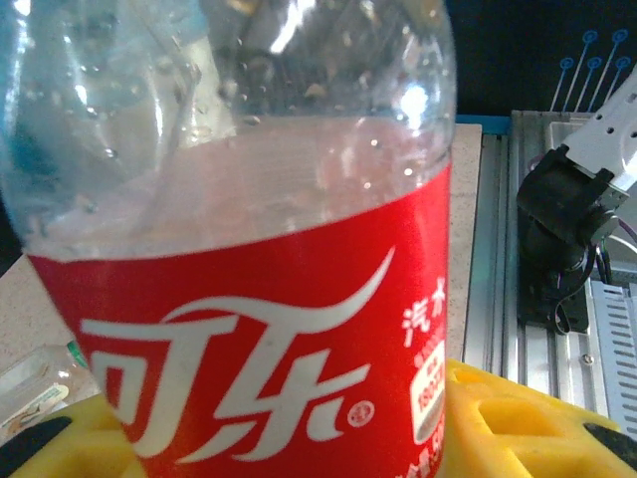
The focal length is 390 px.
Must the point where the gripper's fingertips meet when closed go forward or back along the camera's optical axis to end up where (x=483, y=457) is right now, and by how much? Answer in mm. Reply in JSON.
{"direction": "back", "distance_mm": 37}

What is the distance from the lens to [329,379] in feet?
0.163

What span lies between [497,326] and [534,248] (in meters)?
0.102

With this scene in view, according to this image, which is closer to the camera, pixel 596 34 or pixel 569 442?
pixel 569 442

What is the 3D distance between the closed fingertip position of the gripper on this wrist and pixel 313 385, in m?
0.046

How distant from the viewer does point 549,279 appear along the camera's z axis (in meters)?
0.453

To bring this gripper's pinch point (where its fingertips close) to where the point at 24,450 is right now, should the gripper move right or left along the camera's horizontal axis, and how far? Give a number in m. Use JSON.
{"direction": "left", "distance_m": 0.044}

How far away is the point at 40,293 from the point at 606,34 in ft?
2.997

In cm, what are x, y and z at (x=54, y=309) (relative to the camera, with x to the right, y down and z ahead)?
(-38.5, 10.3, 55.9)

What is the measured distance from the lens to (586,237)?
37.0cm

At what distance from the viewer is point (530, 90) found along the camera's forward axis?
0.641m

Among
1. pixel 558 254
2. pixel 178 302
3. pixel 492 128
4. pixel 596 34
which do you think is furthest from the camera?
pixel 492 128

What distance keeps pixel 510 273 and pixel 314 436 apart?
19.54 inches

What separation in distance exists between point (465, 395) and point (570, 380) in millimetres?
415

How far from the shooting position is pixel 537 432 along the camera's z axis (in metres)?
0.066

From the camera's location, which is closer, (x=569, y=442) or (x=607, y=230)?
(x=569, y=442)

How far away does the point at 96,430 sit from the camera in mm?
61

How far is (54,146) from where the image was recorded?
0.053 meters

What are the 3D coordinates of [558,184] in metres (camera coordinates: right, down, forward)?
(0.235, -0.053, 0.375)

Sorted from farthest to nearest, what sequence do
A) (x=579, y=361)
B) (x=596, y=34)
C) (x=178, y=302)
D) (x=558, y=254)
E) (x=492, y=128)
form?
(x=492, y=128), (x=596, y=34), (x=558, y=254), (x=579, y=361), (x=178, y=302)

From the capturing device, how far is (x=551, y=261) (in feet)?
1.459

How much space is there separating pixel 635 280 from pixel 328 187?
1.801 ft

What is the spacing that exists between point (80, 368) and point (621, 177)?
0.608m

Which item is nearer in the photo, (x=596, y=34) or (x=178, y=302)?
(x=178, y=302)

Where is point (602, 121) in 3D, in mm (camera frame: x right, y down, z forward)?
(260, -107, 351)

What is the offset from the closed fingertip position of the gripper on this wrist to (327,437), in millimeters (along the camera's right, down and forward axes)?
(0, -7, -41)

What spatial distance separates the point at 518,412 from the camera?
69mm
